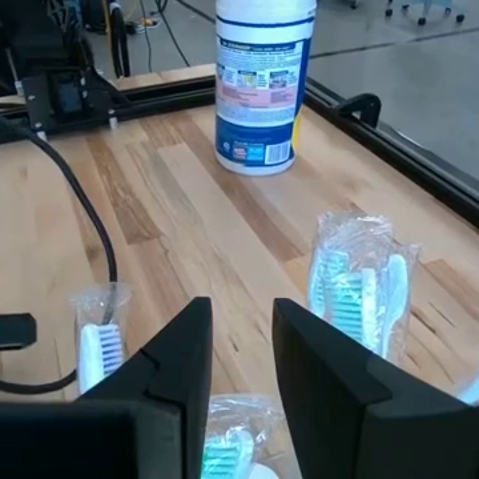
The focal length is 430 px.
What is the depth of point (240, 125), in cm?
51.1
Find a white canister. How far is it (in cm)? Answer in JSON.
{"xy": [264, 27], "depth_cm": 43.6}
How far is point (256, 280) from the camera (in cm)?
41.6
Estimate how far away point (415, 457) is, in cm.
4.7
